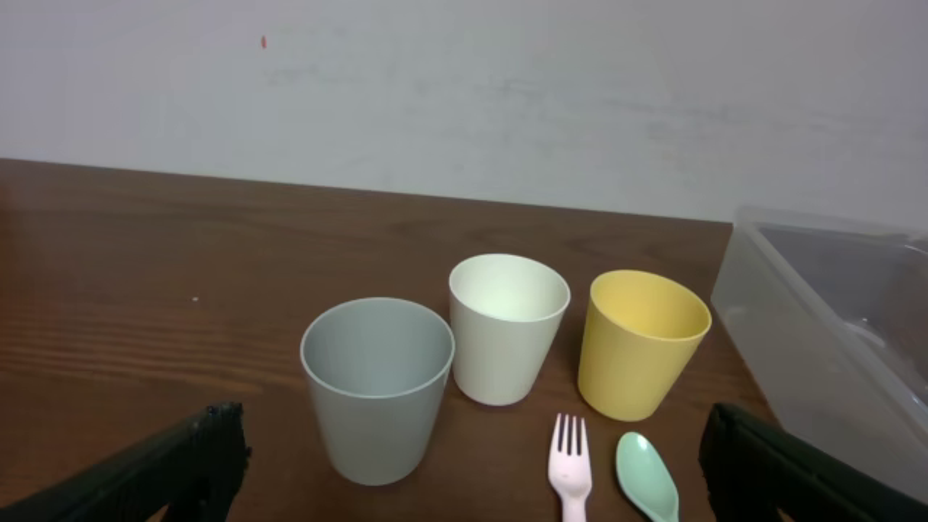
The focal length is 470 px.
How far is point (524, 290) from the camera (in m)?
0.341
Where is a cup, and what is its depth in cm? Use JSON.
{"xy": [379, 342], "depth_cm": 28.4}
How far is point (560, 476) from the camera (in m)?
0.277
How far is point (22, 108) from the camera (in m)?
0.550
